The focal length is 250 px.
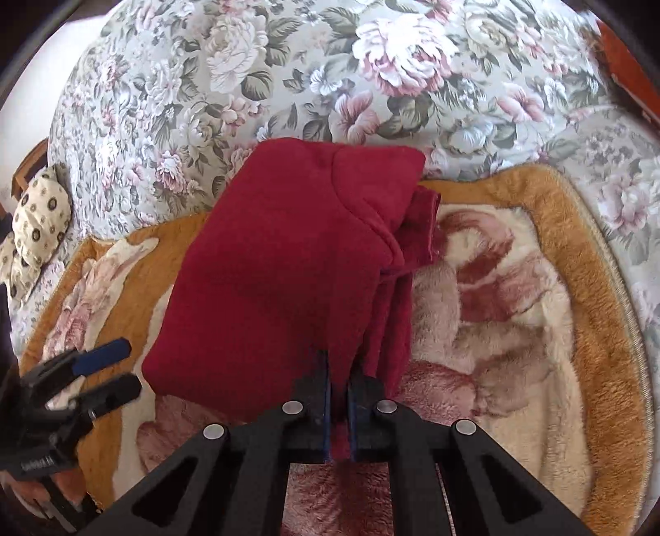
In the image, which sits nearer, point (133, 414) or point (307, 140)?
point (133, 414)

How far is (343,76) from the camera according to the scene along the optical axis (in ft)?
0.690

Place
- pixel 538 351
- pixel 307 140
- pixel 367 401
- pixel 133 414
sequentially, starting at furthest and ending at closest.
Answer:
pixel 307 140, pixel 133 414, pixel 538 351, pixel 367 401

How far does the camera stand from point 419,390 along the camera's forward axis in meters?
0.133

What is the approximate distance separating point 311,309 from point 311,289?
10 millimetres

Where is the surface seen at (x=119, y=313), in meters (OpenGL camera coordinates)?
(-0.303, -0.029, -0.268)

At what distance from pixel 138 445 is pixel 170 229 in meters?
0.349

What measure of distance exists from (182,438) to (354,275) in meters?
0.178

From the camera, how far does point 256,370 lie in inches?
4.78

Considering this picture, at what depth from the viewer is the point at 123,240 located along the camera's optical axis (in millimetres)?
387

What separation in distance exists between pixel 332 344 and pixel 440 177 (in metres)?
0.250

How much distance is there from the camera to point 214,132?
0.272 meters

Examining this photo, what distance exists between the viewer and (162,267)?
0.301 meters

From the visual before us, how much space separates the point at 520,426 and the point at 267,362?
0.151 metres

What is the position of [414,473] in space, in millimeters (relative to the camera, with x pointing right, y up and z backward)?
(20, -44, -49)

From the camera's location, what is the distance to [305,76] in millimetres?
218

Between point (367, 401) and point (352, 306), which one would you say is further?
point (352, 306)

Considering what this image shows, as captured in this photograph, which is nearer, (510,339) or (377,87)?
(510,339)

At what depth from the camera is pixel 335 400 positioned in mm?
96

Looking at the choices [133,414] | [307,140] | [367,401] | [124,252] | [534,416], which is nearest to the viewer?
[367,401]

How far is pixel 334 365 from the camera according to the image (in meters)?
0.102

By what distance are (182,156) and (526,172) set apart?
45.3 centimetres

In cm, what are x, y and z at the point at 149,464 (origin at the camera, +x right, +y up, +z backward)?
(-14.6, -13.8, -12.8)
